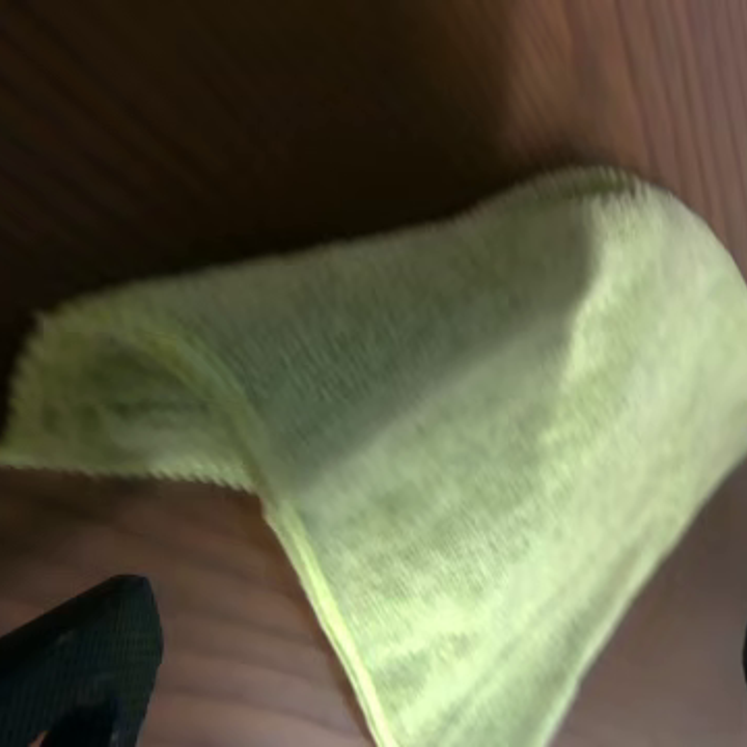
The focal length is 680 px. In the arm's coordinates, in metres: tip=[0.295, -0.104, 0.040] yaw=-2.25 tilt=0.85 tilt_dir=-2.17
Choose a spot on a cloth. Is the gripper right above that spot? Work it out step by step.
Cloth: at (476, 384)
Where the gripper would land: (227, 477)
Error right in the image ≈ 0.039 m
Error up in the image ≈ 0.016 m
Image right, in the arm's axes = (cos(yaw), sin(yaw)) = (cos(-2.25), sin(-2.25)) = (-0.628, -0.778)
Image up, in the arm's axes = (-sin(yaw), cos(yaw)) = (0.778, -0.628)
Move = error right × image right + error up × image up = 0.039 × (-0.628, -0.778) + 0.016 × (0.778, -0.628) = (-0.012, -0.040) m
Target = tip + move = (0.295, -0.104) + (-0.012, -0.040) = (0.283, -0.144) m
Length of the move = √((-0.012)² + (-0.040)²) = 0.042 m
Lined up (within 0.02 m)? 0.042 ≥ 0.02, so no
